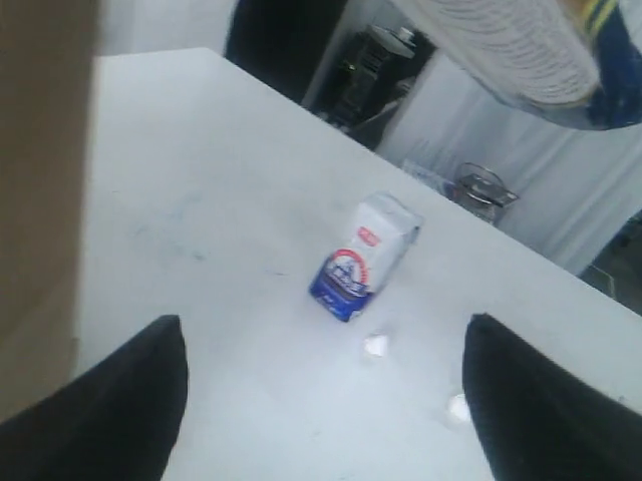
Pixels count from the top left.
### How far does the camera sit from the spot at x=483, y=228? Answer in cm.
65.4 cm

### I'd like the distance from the camera to the spot at x=490, y=279. Answer in cm.
55.2 cm

### Please tell me the depth of the spot at x=99, y=200 as seen from the camera. Answer in cm.
40.8 cm

### How far does the camera sit from the spot at x=248, y=289? Answer in cm.
39.3 cm

### Range to the spot at x=199, y=189? Answer in cm.
47.5 cm

